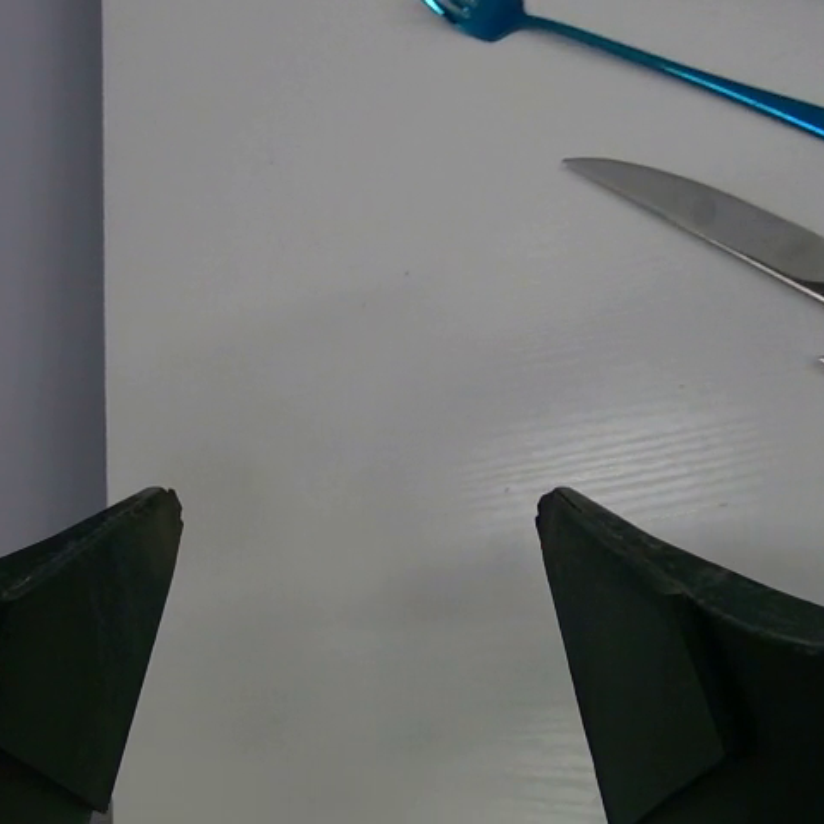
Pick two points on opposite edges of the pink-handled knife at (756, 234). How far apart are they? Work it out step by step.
Actual size ≈ 1.9 cm
Edges: (743, 261), (768, 212)
Size in the image = sqrt((768 - 743)^2 + (261 - 212)^2) = 55 px
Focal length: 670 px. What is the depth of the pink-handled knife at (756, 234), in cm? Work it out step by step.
Depth = focal length * actual size / size in the image = 670 * 1.9 / 55 = 23.1 cm
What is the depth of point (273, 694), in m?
0.286
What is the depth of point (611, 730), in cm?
10.3
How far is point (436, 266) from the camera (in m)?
0.282
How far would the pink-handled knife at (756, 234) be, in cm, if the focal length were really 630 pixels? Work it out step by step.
Depth = focal length * actual size / size in the image = 630 * 1.9 / 55 = 21.8 cm
